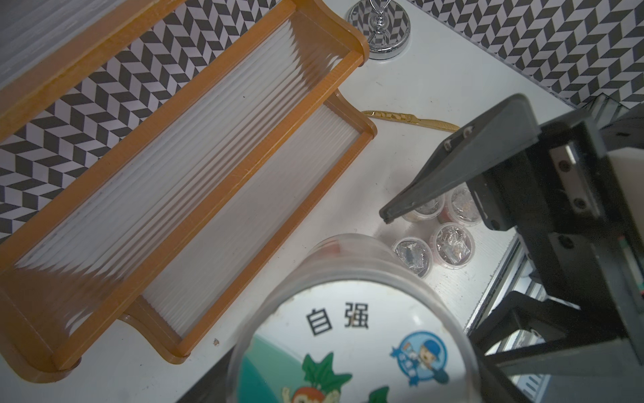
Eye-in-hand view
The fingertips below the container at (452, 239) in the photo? yes
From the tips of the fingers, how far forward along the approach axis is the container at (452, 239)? 24.4 centimetres
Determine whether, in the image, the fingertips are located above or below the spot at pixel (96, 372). above
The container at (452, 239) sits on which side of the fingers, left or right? right
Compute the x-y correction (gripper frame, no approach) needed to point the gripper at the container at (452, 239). 17.7 centimetres right, then 10.5 centimetres down
